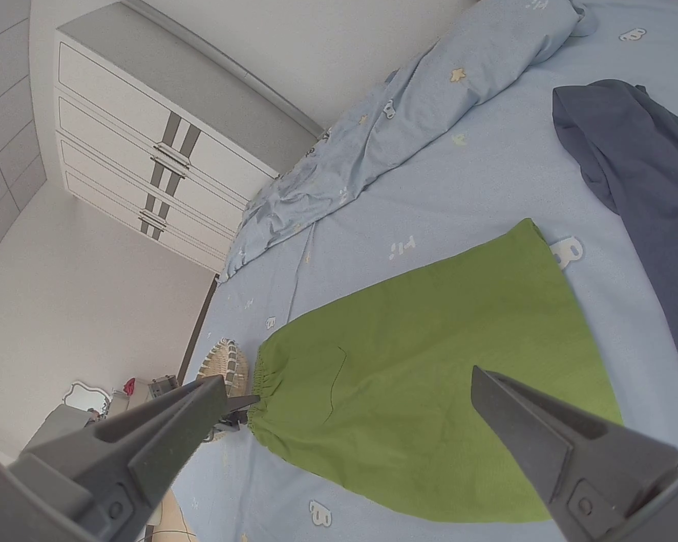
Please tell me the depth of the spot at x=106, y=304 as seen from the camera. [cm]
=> The camera is 232.0 cm from the spot at x=106, y=304.
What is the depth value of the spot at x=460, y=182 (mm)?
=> The camera is 374 mm from the spot at x=460, y=182.
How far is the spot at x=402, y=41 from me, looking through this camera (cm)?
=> Roughly 103.9 cm from the viewpoint.
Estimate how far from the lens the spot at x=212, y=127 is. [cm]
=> 111.8 cm, roughly.
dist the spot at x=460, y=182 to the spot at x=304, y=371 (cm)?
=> Close to 38.9 cm.
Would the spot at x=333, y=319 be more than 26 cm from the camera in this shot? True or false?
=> true
